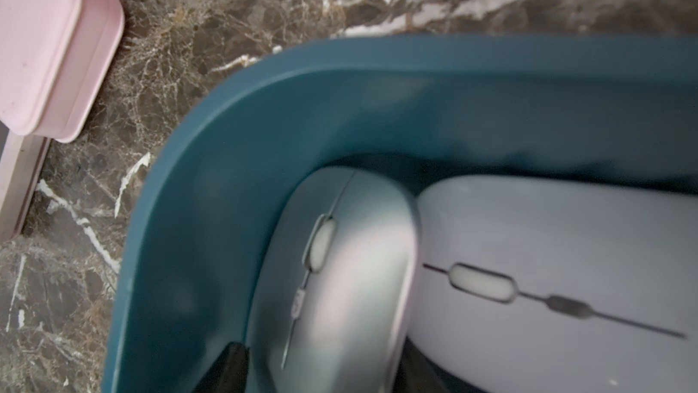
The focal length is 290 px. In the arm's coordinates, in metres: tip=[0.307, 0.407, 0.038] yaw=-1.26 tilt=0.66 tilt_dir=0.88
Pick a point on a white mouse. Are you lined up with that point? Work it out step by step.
White mouse: pixel (573, 269)
Going straight down, the gripper lands at: (338, 332)
Offset right in the picture ≈ 0.067 m
Offset up in the picture ≈ 0.032 m
Picture right, in the arm's axes = (cos(yaw), sin(yaw)) = (cos(-1.26), sin(-1.26)) = (0.306, -0.952)
Picture up, in the arm's axes = (-sin(yaw), cos(yaw)) = (0.952, 0.306)
Move = offset right × picture right + offset up × picture up = 0.067 × (0.306, -0.952) + 0.032 × (0.952, 0.306) = (0.051, -0.054) m
New position = tip + move = (0.307, 0.407) + (0.051, -0.054) = (0.358, 0.353) m
Length of the move = √(0.051² + (-0.054)²) = 0.074 m
Lined up (within 0.02 m)? 0.074 ≥ 0.02, so no
